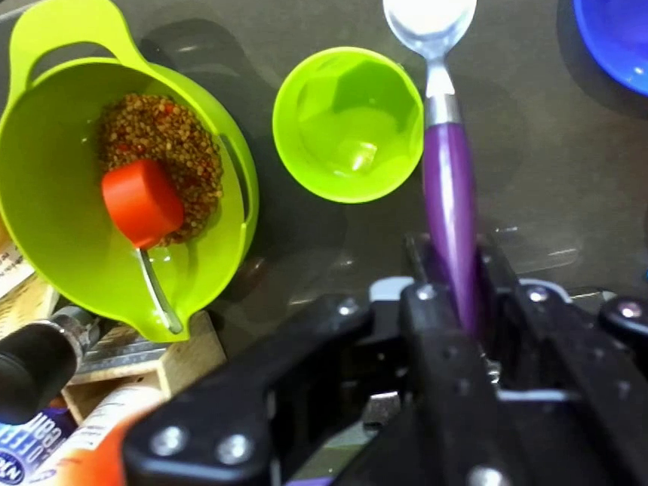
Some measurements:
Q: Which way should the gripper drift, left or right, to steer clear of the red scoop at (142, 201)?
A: right
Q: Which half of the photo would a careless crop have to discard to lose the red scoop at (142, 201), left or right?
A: left
